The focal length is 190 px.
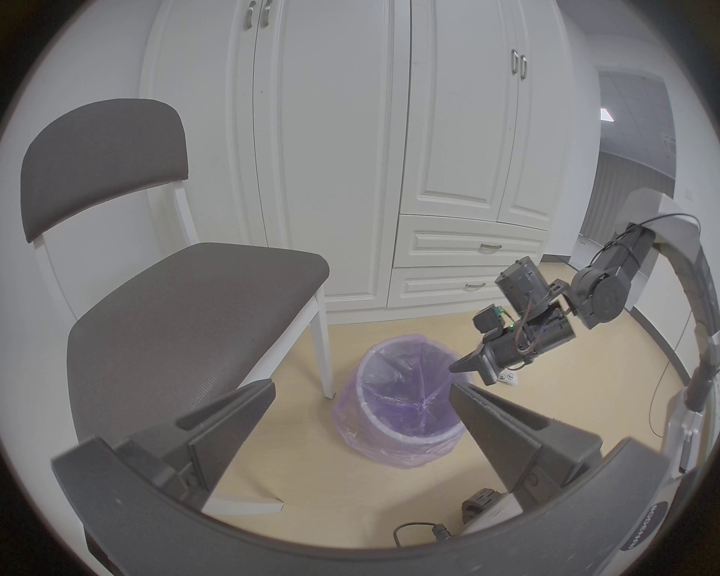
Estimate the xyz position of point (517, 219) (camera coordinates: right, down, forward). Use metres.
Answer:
(0.633, -0.278, 0.618)

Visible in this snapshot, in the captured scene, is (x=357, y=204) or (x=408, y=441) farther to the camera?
(x=357, y=204)

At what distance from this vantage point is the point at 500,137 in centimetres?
44.0

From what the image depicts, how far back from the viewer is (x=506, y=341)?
8.76 inches

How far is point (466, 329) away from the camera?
0.784 m

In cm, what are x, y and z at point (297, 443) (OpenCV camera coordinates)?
(-16.0, 40.2, 41.0)

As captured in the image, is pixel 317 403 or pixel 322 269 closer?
pixel 322 269

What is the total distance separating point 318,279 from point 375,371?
0.223 meters

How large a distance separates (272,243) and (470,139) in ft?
2.236

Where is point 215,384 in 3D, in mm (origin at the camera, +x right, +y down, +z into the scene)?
(-112, 75, 121)

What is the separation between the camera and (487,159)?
1.581 ft

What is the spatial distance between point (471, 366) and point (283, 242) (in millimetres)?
560

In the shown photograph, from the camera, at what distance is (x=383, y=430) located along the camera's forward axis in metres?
0.260

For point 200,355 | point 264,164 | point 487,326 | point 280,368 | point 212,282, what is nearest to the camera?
point 200,355

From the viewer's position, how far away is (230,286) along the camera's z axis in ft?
0.735

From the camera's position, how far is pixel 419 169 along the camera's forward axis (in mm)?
489

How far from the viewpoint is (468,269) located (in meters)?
0.715

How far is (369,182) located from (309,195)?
16.8 cm

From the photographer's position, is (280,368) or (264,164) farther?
(280,368)

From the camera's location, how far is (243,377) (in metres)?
0.146

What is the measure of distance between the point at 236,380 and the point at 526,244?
104.0 centimetres

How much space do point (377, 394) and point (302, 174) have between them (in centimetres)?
54.7

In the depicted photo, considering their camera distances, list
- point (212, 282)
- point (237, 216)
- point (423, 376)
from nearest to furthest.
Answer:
point (212, 282) < point (423, 376) < point (237, 216)
